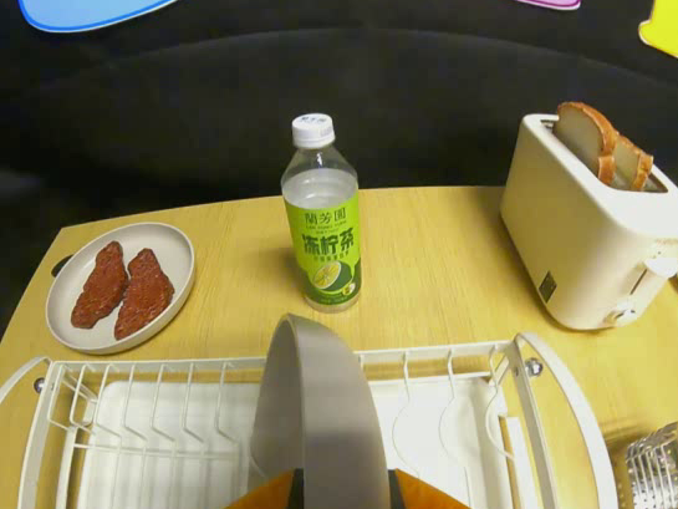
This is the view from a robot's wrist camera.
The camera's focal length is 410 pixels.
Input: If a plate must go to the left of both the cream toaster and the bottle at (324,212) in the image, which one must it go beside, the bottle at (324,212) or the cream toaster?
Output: the bottle
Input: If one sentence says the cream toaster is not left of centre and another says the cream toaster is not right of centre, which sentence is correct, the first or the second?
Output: the first
